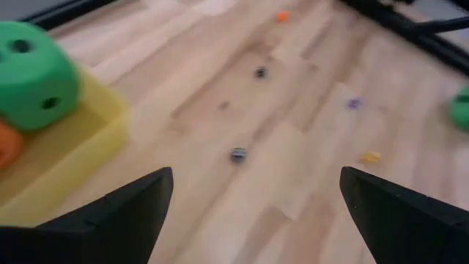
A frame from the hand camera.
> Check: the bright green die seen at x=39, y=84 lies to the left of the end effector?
yep
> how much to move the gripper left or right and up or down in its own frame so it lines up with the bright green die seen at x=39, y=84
It's 7.8 inches left and 0.9 inches up in the gripper's frame.
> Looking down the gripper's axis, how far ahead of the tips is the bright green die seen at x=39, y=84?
I'd say 5.1 inches.
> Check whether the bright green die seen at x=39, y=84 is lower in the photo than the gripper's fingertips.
Nope.
